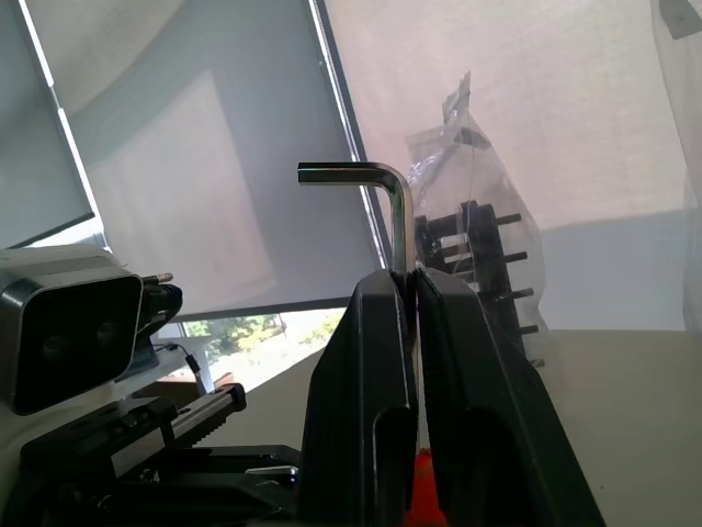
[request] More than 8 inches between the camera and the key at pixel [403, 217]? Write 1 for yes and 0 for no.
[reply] 0
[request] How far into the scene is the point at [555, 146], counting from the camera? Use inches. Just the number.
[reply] 29.4
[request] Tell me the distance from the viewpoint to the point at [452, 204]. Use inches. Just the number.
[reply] 17.7
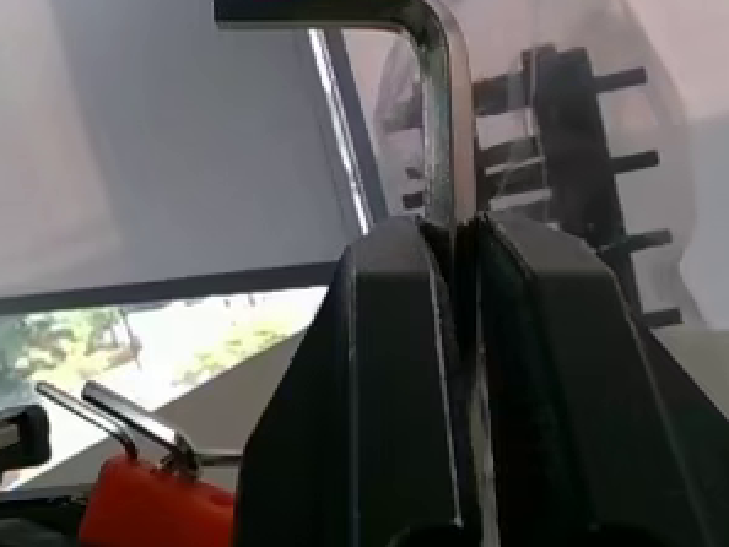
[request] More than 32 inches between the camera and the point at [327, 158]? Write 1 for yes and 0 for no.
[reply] 1
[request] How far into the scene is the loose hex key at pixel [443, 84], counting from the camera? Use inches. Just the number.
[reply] 4.0
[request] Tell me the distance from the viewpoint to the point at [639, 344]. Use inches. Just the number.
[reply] 2.9
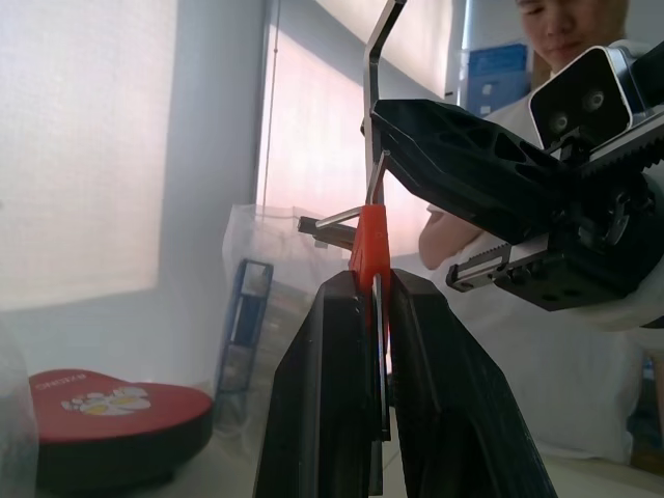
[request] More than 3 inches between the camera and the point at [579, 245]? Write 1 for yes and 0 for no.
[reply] 1
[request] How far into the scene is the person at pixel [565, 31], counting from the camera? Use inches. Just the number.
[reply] 26.4
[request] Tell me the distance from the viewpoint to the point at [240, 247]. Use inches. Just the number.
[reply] 24.4
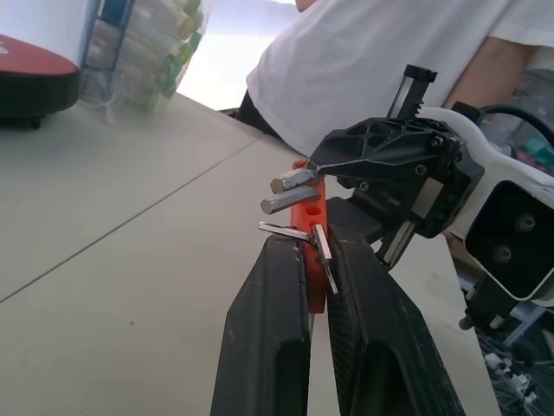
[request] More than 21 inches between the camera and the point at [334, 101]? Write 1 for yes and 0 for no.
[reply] 1
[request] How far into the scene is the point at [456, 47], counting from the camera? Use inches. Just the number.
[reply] 23.3
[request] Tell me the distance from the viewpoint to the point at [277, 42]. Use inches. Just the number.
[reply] 27.6
